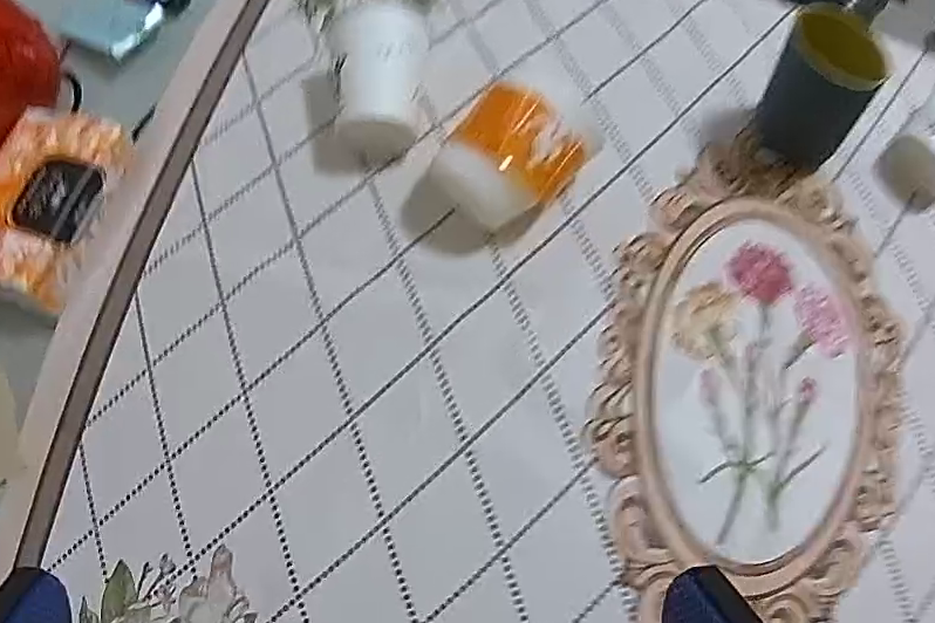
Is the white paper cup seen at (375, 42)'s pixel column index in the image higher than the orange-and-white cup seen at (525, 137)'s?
no

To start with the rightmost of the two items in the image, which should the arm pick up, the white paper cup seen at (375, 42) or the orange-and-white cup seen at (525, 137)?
the orange-and-white cup

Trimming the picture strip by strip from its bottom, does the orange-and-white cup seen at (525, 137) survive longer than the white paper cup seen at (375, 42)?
no

